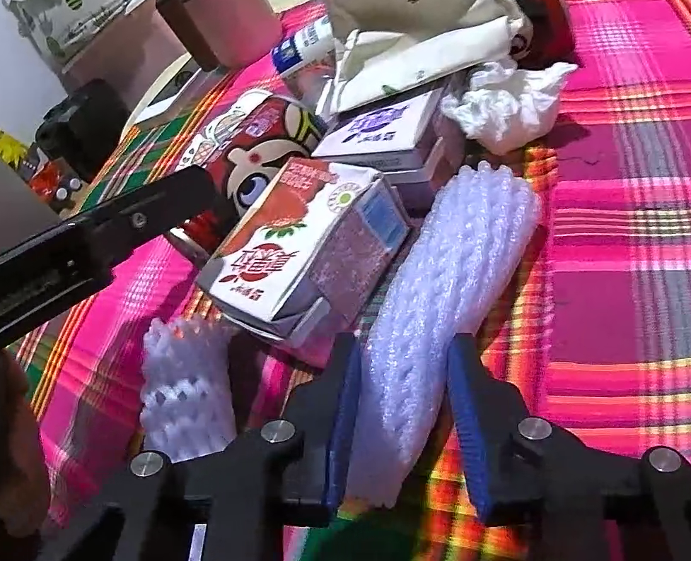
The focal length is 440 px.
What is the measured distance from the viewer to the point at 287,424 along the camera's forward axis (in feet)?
0.274

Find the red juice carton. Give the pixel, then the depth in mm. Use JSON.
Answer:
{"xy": [303, 246], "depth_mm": 153}

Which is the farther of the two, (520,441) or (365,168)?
(365,168)

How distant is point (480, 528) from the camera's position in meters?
0.105

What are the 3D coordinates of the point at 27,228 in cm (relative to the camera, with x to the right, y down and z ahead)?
(-63.5, -8.4, 69.3)

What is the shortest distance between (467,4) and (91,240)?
0.550ft

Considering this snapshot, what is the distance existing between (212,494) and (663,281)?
14.0cm

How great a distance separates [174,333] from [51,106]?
146.4 centimetres

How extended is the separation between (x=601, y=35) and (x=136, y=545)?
11.56 inches

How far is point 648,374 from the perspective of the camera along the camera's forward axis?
104 mm

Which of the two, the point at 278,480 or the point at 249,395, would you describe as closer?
the point at 278,480

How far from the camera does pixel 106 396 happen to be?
21.2cm

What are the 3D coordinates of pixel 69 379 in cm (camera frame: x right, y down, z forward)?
(-18.1, 6.7, 23.9)

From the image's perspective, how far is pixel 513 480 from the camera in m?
0.068

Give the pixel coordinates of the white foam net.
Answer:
[445, 281]

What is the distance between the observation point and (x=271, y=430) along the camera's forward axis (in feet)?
0.272

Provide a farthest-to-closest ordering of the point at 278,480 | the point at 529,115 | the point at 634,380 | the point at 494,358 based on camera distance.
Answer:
the point at 529,115, the point at 494,358, the point at 634,380, the point at 278,480

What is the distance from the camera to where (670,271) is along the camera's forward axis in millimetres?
115

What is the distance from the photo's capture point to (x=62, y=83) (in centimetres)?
113.7
